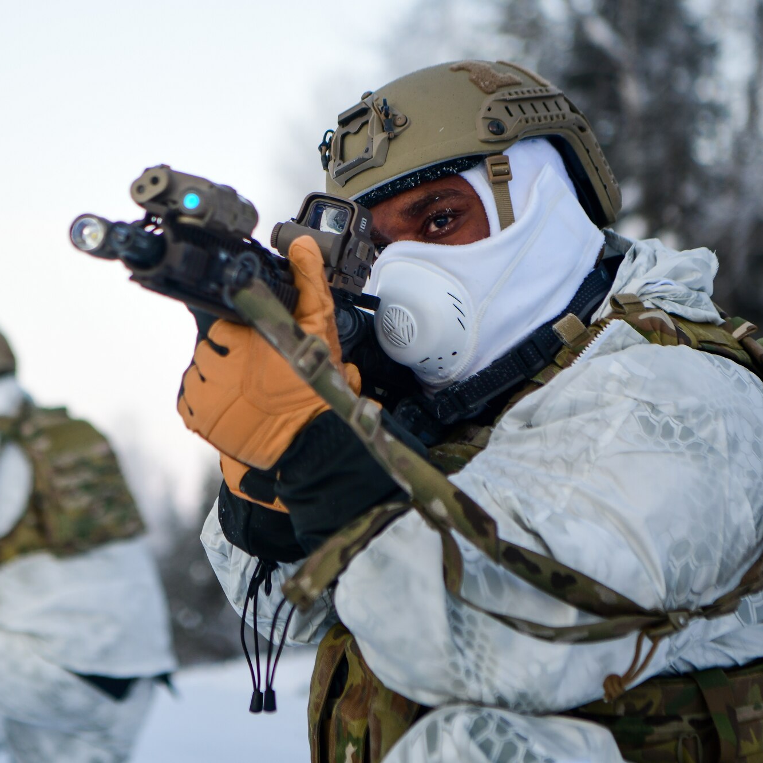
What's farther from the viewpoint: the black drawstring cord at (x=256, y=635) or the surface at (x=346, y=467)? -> the black drawstring cord at (x=256, y=635)
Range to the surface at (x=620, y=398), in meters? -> 0.99 m
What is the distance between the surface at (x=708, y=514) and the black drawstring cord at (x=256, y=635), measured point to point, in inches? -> 16 in
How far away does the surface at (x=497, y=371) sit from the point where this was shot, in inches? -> 45 in
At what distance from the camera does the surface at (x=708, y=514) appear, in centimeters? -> 95 cm
